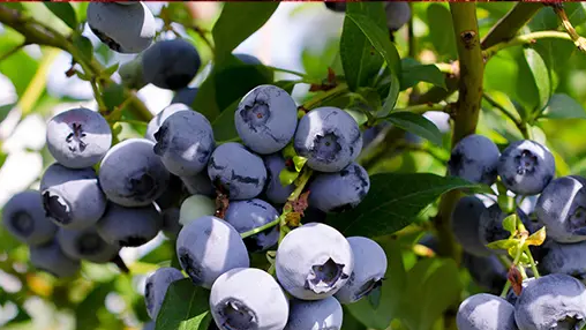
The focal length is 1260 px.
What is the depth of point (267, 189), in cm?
26.7
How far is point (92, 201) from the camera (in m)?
0.29
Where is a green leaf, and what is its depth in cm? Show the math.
Position in the image: (393, 202)
Opposite edges: (336, 227), (463, 179)
Apparent span = sqrt((463 - 336)^2 + (227 - 179)^2) = 136 px
Actual span ≈ 2.9 cm
Depth = focal length * actual span / apparent span = 1260 * 2.9 / 136 = 26.9 cm
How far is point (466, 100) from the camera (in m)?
0.29
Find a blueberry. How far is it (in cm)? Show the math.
Position in the image: (314, 262)
Opposite edges: (278, 279), (348, 244)
Apparent span = sqrt((348 - 278)^2 + (279 - 244)^2) = 78 px
Actual span ≈ 1.5 cm
Depth = focal length * actual span / apparent span = 1260 * 1.5 / 78 = 24.2 cm
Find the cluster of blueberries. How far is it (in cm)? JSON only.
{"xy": [568, 218], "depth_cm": 27.4}
